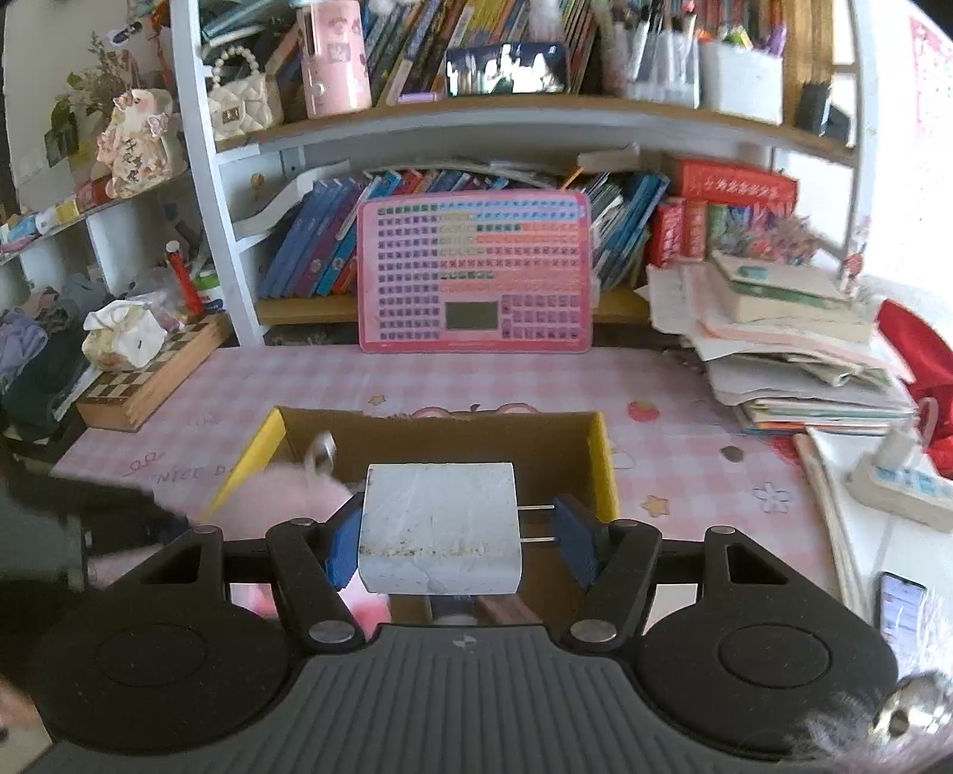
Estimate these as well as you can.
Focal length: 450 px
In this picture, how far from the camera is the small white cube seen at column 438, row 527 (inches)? 4.6 inches
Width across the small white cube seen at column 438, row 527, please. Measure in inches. 1.7 inches
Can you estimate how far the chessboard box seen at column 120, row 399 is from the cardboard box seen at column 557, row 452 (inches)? 22.5 inches
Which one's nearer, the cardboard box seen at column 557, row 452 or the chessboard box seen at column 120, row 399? The cardboard box
